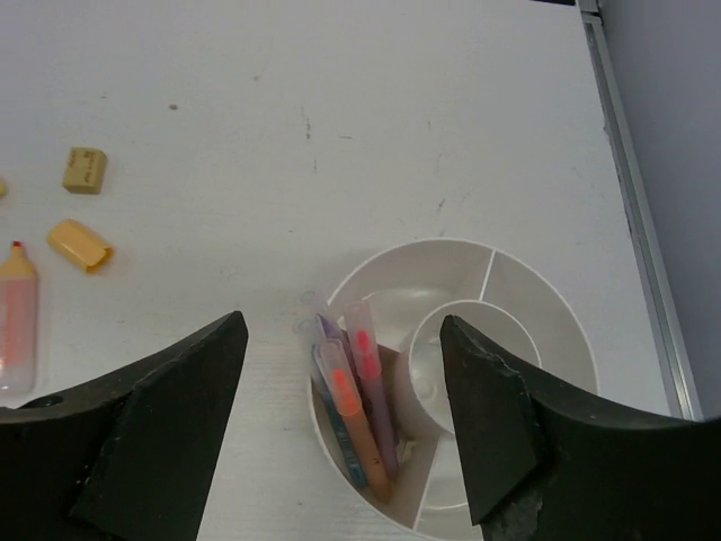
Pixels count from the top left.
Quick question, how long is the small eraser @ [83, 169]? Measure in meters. 0.035 m.
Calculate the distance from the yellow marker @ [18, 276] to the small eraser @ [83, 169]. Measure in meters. 0.088 m.
